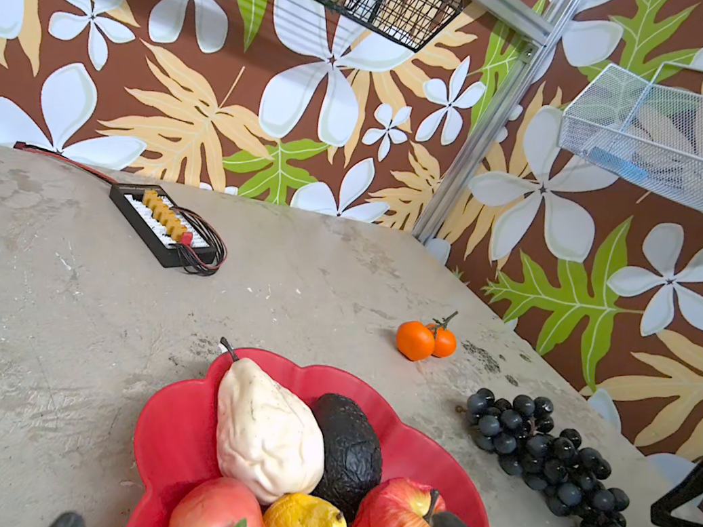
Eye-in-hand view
Tell me the distance from the camera to the spot at (429, 275). (Unit: centimeters) A rough figure will do. Reply in plain English.
Around 83 cm.
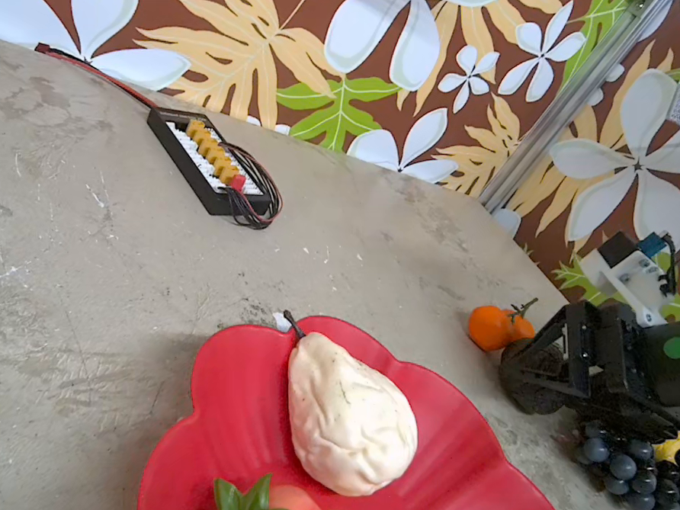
Tell me the distance from the camera to the spot at (252, 344). (Unit: centimeters) A rough figure will do. Reply in plain English.
Around 29 cm.
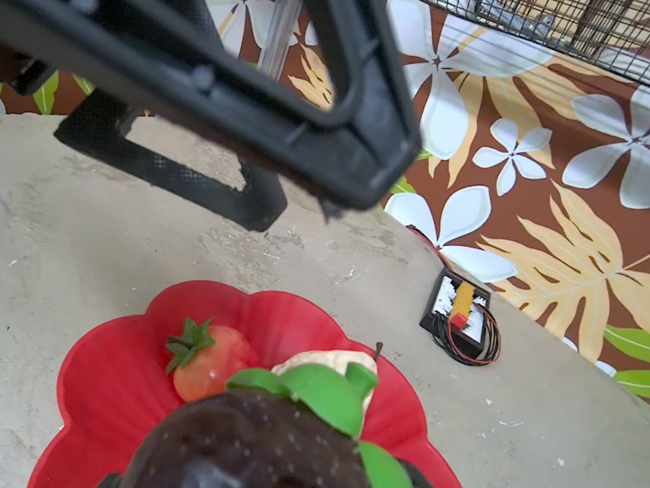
Tell me the distance from the camera to the spot at (375, 240). (Unit: centimeters) A rough figure will do. Reply in plain English.
Around 61 cm.
